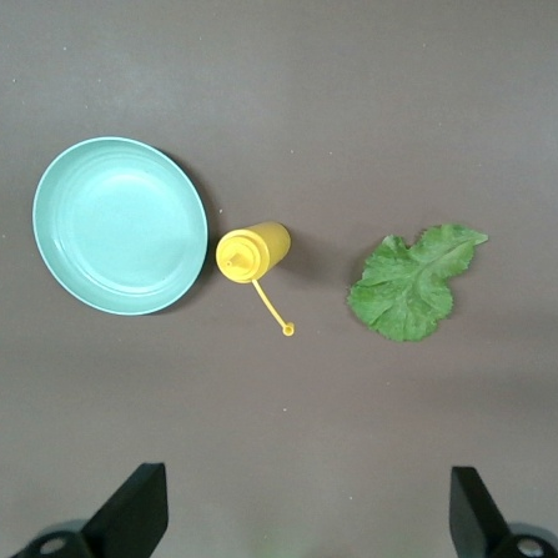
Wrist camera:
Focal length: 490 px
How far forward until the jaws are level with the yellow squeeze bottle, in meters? 0.258 m
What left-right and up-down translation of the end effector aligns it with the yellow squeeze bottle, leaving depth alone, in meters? left 0.066 m; up 0.074 m
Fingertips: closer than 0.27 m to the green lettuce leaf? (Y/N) N
